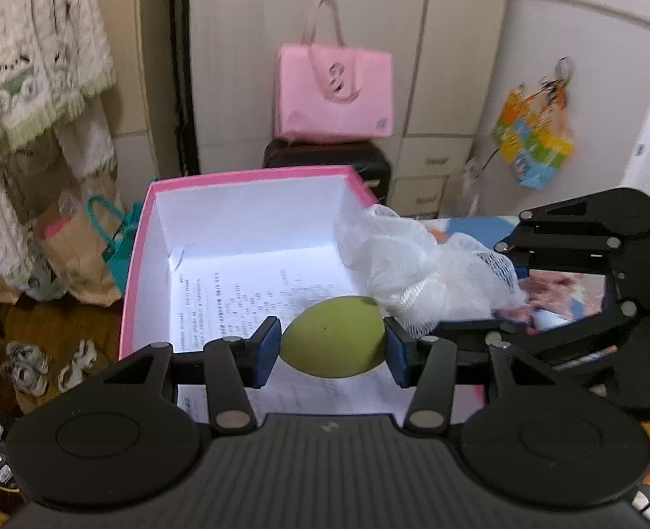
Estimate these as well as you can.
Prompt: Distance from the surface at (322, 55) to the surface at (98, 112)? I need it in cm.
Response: 69.8cm

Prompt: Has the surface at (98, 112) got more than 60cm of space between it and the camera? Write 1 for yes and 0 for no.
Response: 1

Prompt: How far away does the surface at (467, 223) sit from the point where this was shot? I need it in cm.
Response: 47.0cm

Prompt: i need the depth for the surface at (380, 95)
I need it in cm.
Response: 81.4cm

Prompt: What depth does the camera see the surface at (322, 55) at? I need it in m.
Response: 0.748m

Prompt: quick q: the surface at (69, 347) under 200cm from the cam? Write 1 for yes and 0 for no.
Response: 1

